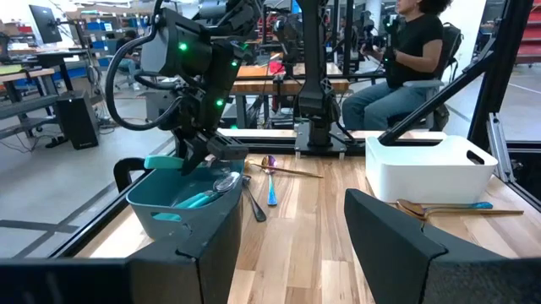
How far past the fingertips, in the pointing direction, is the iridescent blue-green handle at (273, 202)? 357 millimetres
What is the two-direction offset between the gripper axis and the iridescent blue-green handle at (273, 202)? 9 millimetres left, 205 millimetres down
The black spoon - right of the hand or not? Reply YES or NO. NO
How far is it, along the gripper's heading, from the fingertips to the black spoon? 317 millimetres
